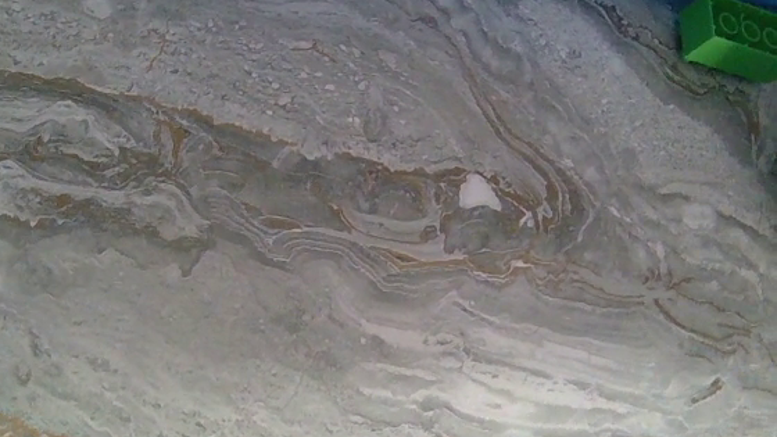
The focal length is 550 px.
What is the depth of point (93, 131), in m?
0.207
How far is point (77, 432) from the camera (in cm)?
18.1
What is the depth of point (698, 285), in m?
0.276
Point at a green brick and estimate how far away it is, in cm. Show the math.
Position in the image: (729, 35)
Edge pixels: (721, 69), (741, 3)
Apparent size = sqrt((741 - 721)**2 + (69 - 3)**2) = 69 px
True size ~ 3.8 cm
Distance = focal length * true size / apparent size = 550 * 3.8 / 69 = 30.3 cm
